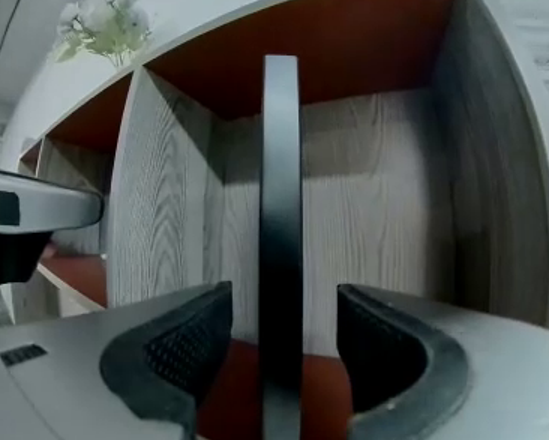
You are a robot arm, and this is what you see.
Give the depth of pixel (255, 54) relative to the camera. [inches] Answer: 6.0 inches
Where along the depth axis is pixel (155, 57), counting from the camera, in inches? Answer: 5.8 inches
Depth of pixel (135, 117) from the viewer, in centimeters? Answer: 16.1 centimeters
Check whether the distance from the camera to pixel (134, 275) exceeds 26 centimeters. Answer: no
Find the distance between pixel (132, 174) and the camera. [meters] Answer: 0.167 meters
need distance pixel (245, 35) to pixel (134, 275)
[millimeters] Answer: 209 millimeters
